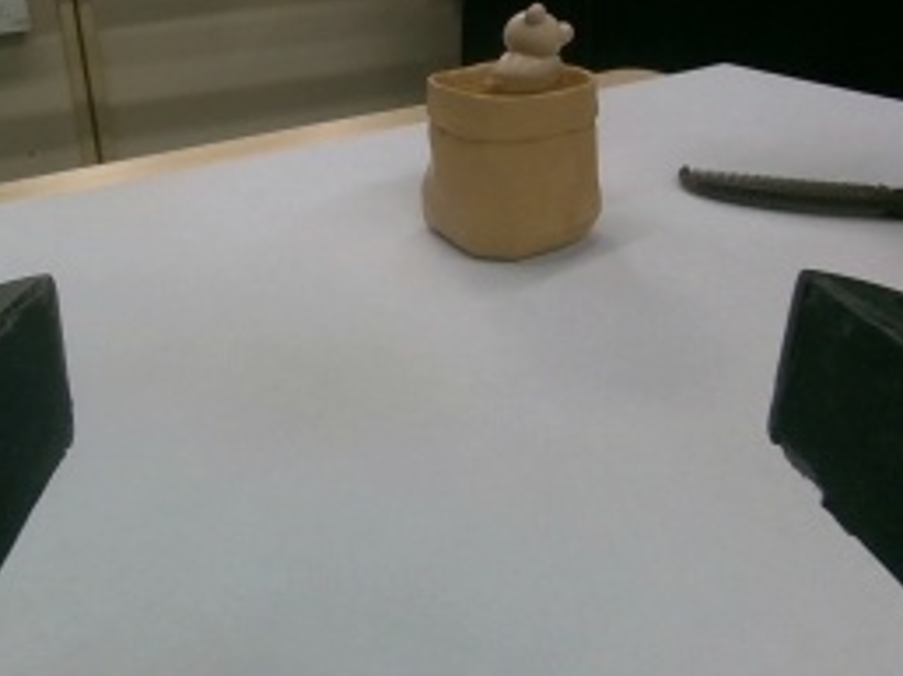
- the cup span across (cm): 8
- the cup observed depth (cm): 33
